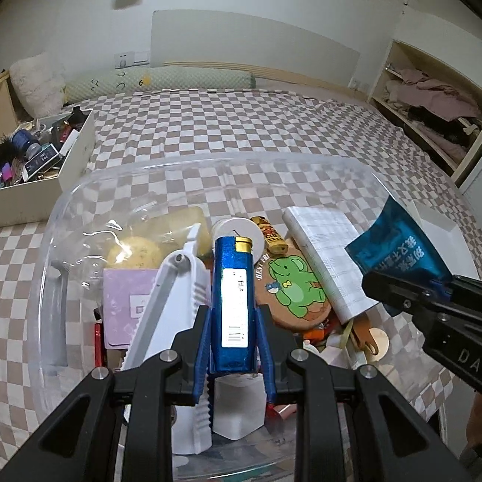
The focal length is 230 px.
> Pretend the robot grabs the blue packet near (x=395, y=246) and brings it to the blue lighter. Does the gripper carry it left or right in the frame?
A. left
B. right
A. left
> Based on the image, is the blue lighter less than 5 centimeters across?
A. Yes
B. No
A. Yes
